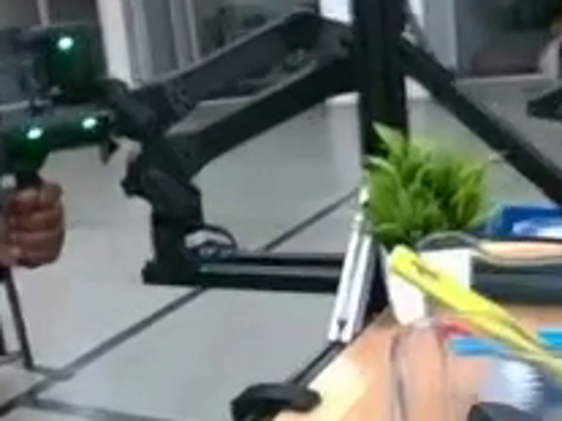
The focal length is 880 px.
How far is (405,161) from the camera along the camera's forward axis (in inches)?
28.99

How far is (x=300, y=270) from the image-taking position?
0.883 m

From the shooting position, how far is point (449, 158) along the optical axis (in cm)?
73.4

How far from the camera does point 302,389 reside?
64.2cm

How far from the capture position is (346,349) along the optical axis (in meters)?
0.724

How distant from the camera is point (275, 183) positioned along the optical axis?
448.7cm

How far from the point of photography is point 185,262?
3.044 feet

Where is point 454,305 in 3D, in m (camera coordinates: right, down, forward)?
(0.094, 0.054, 0.514)

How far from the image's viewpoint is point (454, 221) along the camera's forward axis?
0.730 m

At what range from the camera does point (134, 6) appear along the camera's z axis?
4883 mm
